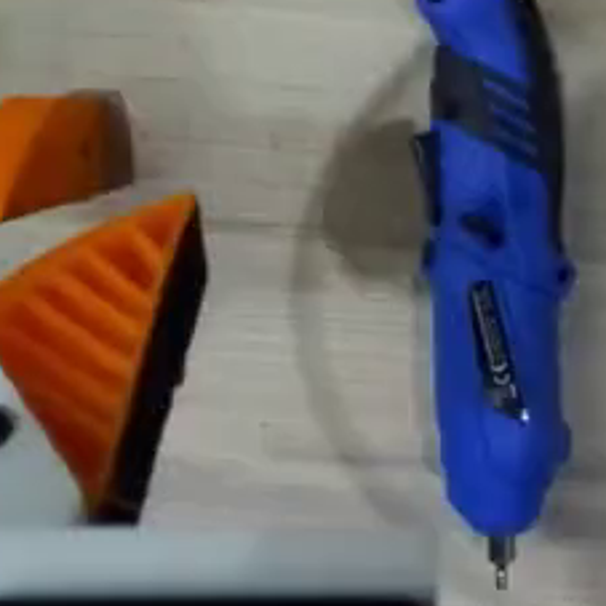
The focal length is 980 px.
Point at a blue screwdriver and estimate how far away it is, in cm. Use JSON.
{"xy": [489, 153], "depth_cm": 34.3}
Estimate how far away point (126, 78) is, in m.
0.385
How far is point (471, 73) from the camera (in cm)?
34.3
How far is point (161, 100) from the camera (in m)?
0.384
